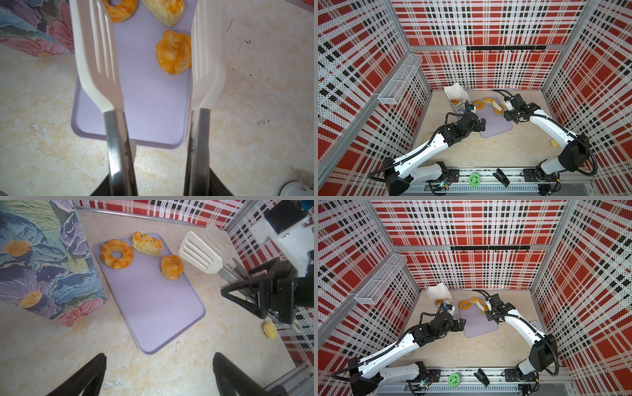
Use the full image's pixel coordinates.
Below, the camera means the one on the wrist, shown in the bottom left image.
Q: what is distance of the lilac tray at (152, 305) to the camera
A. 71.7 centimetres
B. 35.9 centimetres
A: B
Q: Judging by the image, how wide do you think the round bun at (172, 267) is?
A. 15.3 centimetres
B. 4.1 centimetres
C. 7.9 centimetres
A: C
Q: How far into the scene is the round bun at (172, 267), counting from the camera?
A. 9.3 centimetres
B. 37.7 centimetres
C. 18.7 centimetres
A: B
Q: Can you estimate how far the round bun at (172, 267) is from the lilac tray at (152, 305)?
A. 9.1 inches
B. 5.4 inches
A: B
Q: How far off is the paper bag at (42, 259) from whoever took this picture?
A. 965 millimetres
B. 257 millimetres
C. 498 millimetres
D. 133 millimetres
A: D
